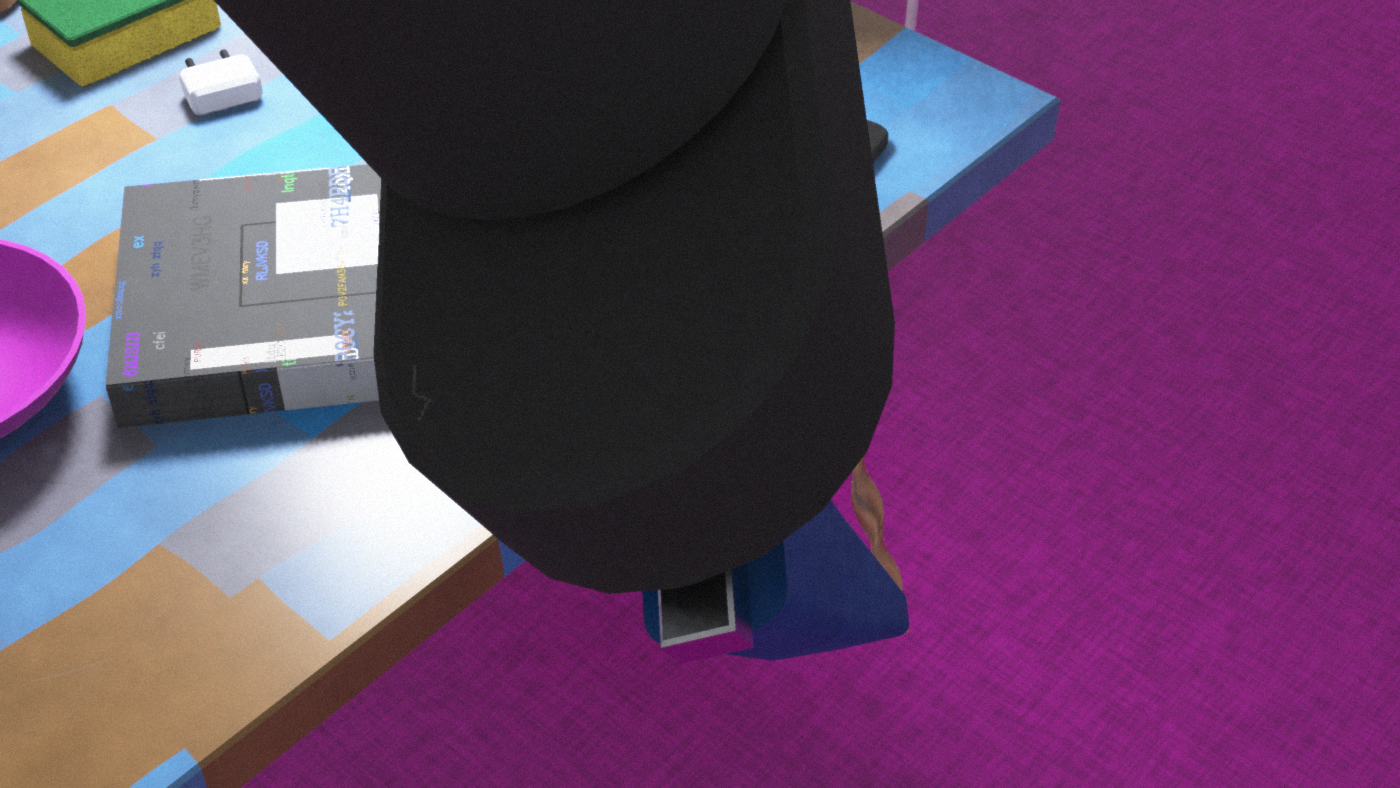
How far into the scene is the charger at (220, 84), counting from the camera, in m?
The depth is 0.953 metres.
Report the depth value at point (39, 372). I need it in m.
Roughly 0.810 metres.
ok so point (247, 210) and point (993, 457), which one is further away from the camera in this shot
Point (993, 457) is more distant.
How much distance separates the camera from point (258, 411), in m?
Roughly 0.802 metres.
